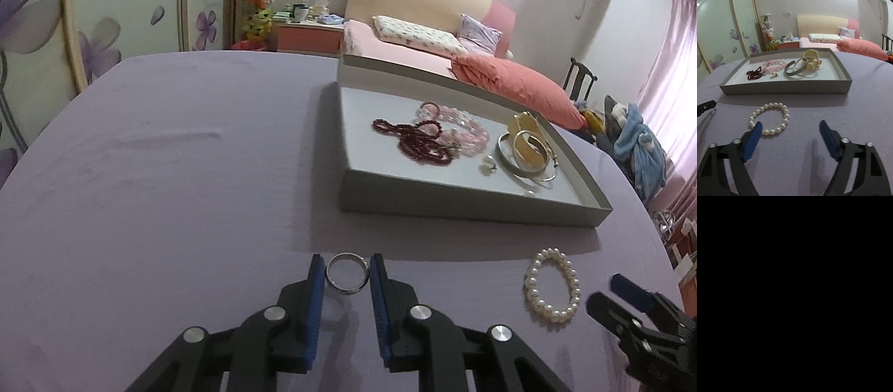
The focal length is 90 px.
Prompt: Estimate the camera's range to the coral pillow at (862, 48). Report lengths in cm.
Response: It's roughly 78.3 cm from the lens.

Prompt: With point (848, 93) as zero, what's the depth of the gold cuff at (811, 61) (cm)?
Response: About 6.3 cm.

Prompt: how about the small pearl earring at (774, 75), is it farther than 13 cm from the camera
Response: Yes

Prompt: Work out whether point (779, 152) or point (830, 61) is the more distant one.
Response: Point (830, 61) is further away.

